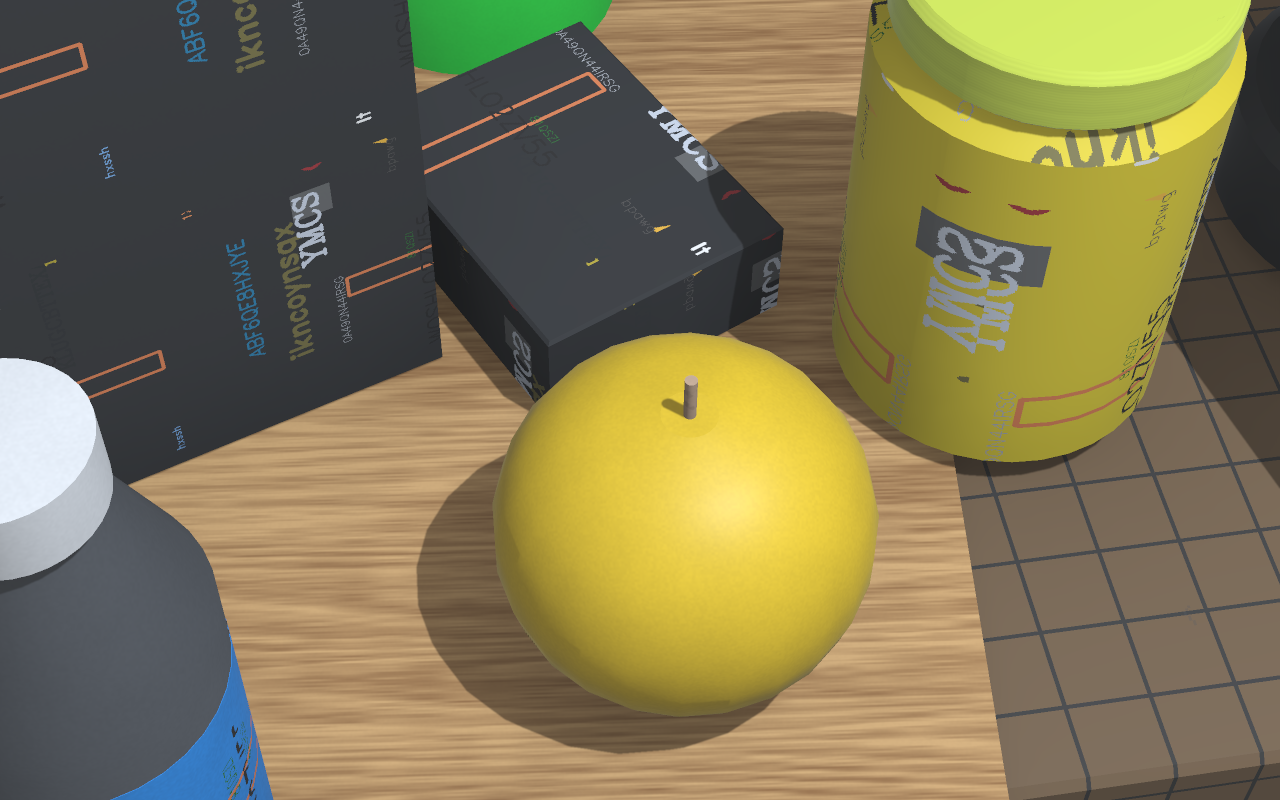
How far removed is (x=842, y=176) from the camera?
54.4 cm

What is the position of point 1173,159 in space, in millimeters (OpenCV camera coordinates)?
(103, -47, 412)

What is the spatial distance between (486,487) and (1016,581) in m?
0.12

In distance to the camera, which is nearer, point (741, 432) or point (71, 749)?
point (71, 749)

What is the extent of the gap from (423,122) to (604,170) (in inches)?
1.84

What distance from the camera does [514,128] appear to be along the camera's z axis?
0.51 meters

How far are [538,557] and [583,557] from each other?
0.01m

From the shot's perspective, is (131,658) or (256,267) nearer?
(131,658)

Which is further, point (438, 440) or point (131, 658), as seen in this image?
point (438, 440)

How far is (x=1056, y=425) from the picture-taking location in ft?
1.54

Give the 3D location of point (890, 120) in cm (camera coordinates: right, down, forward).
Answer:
(5.0, -5.6, 42.6)

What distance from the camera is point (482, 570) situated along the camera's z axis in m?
0.47

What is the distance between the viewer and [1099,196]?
413 millimetres

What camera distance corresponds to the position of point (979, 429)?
18.57 inches

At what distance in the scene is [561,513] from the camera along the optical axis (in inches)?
15.81

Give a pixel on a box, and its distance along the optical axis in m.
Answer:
(583, 211), 0.496 m

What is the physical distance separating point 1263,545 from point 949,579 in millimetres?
73

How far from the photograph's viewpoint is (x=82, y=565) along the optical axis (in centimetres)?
30.7
